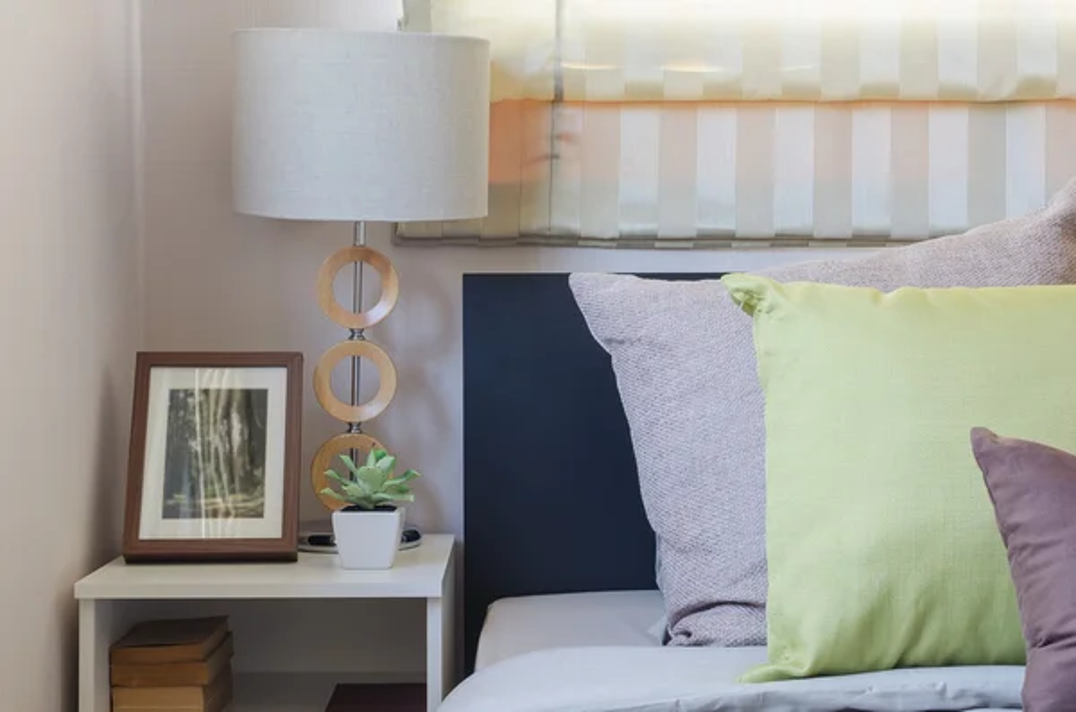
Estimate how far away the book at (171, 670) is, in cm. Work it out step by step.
Edges: (111, 685), (233, 652)
True size ≈ 17.7 cm
Apparent size = √((233 - 111)² + (685 - 652)²) = 126 px
Focal length ≈ 1600 px
Distance = focal length × true size / apparent size = 1600 × 17.7 / 126 = 224.8 cm
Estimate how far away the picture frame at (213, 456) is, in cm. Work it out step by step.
Edges: (212, 352), (212, 561)
True size ≈ 30.1 cm
Apparent size = 561 - 352 = 209 px
Distance = focal length × true size / apparent size = 1600 × 30.1 / 209 = 230.4 cm
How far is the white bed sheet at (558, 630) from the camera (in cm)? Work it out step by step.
Edges: (479, 636), (663, 610)
True size ≈ 25.2 cm
Apparent size = √((663 - 479)² + (636 - 610)²) = 186 px
Distance = focal length × true size / apparent size = 1600 × 25.2 / 186 = 216.8 cm
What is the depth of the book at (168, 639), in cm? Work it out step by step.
Edges: (112, 644), (223, 638)
True size ≈ 15.8 cm
Apparent size = √((223 - 112)² + (644 - 638)²) = 111 px
Distance = focal length × true size / apparent size = 1600 × 15.8 / 111 = 227.7 cm
